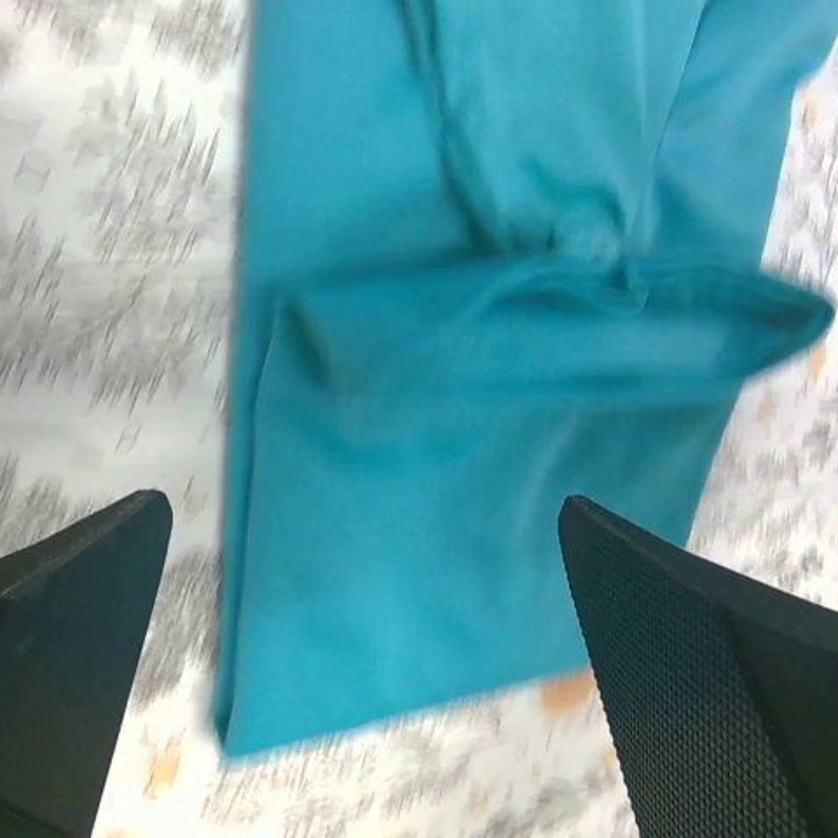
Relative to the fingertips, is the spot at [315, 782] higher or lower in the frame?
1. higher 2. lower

2.

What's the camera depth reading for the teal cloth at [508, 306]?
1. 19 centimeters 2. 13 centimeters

1.

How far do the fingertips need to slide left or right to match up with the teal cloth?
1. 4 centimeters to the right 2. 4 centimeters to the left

1.

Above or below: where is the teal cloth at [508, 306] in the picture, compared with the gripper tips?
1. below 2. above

2.

